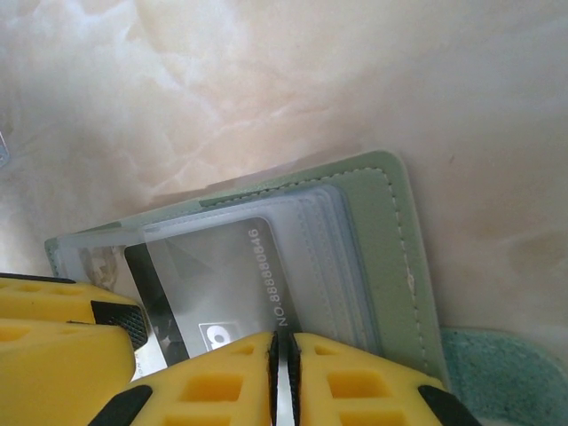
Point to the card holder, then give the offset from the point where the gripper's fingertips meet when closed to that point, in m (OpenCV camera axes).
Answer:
[390, 239], offset (0.022, -0.031, -0.019)

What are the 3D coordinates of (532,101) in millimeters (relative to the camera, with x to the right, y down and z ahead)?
(43, -20, 60)

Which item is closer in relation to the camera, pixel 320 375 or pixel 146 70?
pixel 320 375

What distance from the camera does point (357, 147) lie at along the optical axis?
0.077 meters

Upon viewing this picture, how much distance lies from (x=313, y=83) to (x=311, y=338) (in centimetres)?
5.9

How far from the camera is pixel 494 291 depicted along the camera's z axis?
70mm

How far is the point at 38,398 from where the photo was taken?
77 mm

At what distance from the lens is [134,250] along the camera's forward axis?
0.383ft

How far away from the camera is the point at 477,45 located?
6.1cm

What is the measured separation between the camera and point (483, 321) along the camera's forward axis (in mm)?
73

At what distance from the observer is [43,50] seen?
12.5 centimetres

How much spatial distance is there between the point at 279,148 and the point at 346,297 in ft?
0.129

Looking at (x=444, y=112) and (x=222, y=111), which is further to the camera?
(x=222, y=111)

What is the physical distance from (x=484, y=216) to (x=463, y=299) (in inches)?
0.73

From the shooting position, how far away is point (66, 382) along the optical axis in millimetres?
82

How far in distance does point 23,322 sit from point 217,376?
59 millimetres

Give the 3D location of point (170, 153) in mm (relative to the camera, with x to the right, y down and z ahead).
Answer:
(-34, -19, 106)

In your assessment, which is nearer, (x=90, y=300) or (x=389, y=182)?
(x=389, y=182)

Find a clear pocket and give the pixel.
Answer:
(294,266)
